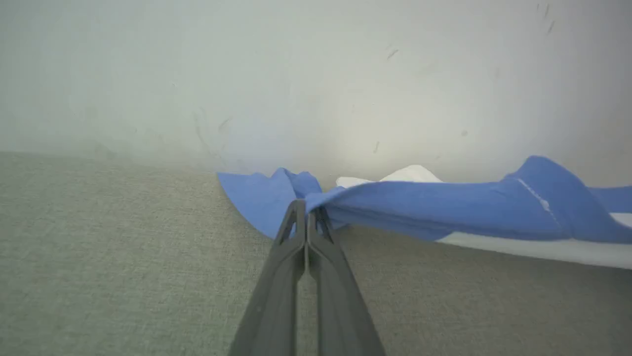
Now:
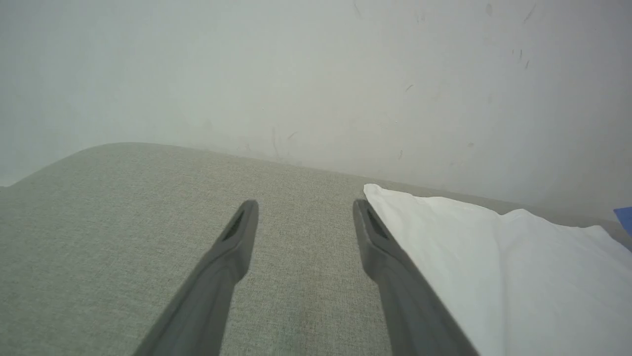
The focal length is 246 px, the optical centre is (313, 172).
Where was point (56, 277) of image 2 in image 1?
out of view
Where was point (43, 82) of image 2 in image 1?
out of view
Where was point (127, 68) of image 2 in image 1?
out of view
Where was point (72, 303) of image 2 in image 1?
out of view
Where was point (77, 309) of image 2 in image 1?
out of view
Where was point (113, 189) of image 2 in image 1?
out of view
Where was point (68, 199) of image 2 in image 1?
out of view
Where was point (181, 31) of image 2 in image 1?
out of view
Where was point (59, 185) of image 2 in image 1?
out of view
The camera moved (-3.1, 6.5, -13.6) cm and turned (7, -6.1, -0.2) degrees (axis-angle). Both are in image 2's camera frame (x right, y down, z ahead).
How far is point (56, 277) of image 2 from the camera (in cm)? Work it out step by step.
In image 1: out of view, so can't triangulate
Depth ≈ 17.2 cm
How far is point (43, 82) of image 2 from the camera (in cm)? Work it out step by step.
In image 1: out of view, so can't triangulate
Depth ≈ 50.3 cm
